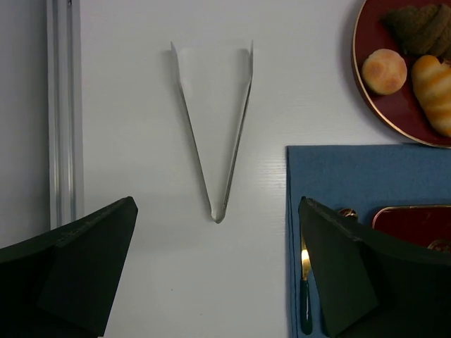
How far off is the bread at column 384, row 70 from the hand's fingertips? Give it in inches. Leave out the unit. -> 14.8
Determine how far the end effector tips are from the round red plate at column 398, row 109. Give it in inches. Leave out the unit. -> 16.0
